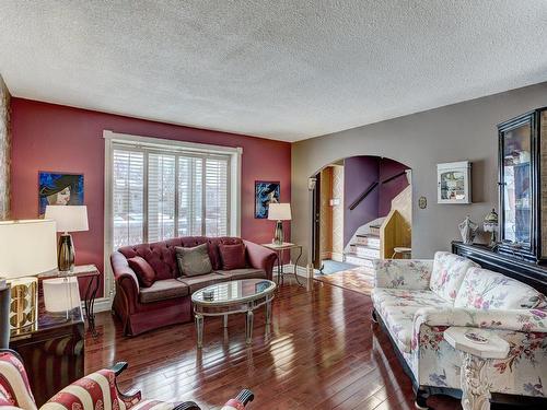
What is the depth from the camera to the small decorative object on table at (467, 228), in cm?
337.1
